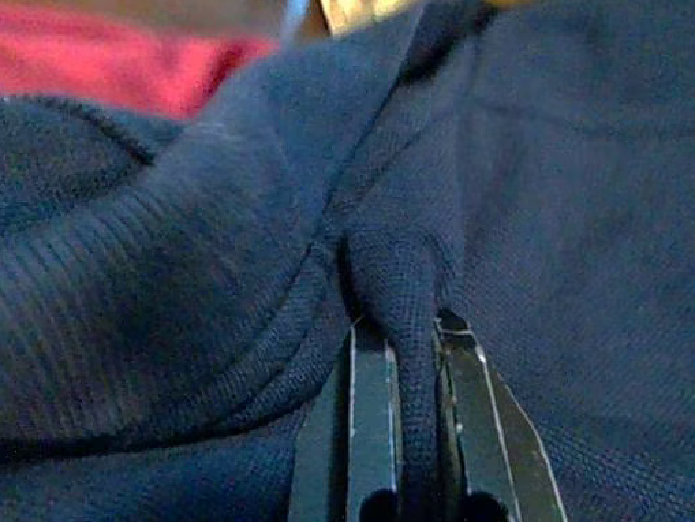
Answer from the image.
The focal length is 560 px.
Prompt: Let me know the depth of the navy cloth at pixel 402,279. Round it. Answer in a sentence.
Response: The z-distance from the camera to the navy cloth at pixel 402,279 is 9 centimetres.

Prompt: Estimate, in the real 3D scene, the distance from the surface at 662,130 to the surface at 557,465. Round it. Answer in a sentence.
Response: distance from the surface at 662,130 to the surface at 557,465 is roughly 8 centimetres

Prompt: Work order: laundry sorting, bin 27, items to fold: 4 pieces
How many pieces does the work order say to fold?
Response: The work order says to fold 4 pieces.

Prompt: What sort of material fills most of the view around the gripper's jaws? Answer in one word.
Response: Fabric

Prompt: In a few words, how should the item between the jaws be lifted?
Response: Grip the fold firmly, lift slowly.

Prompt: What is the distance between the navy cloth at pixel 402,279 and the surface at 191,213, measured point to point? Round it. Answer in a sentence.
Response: distance from the navy cloth at pixel 402,279 to the surface at 191,213 is roughly 3 centimetres

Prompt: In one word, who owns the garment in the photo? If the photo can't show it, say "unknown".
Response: Unknown

